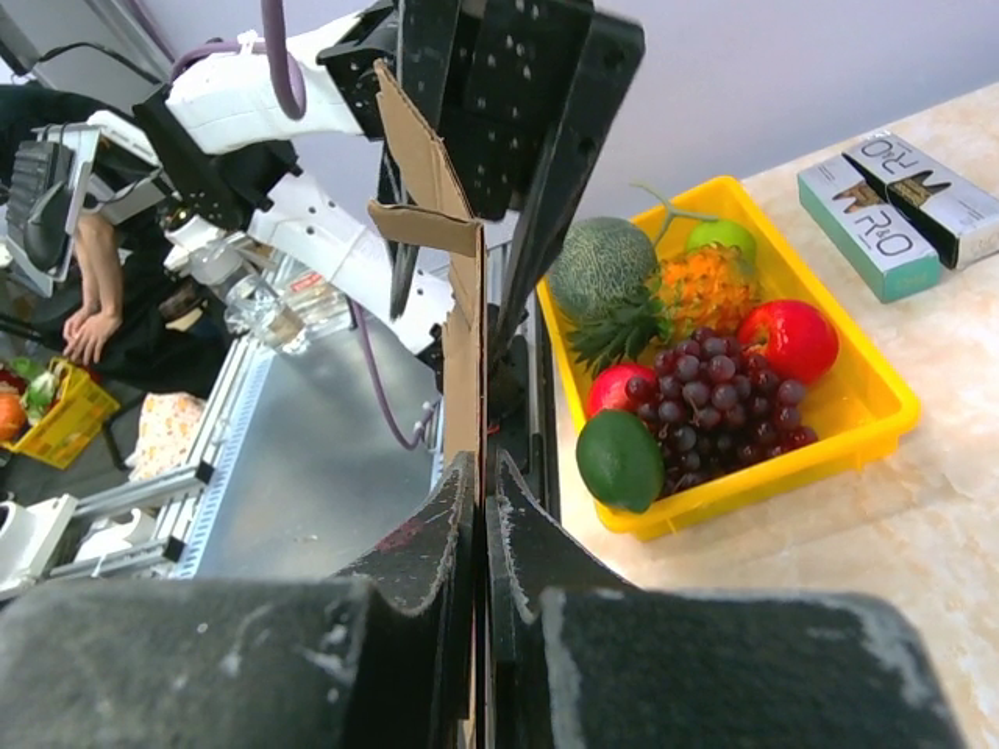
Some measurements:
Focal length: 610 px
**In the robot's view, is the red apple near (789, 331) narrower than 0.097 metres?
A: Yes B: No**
A

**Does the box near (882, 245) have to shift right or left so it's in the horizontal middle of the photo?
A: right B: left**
B

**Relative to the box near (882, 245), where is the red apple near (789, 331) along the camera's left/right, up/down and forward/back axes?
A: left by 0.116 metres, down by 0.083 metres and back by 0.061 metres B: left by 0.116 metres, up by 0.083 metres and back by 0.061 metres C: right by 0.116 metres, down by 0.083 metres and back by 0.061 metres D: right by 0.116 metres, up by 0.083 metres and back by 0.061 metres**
A

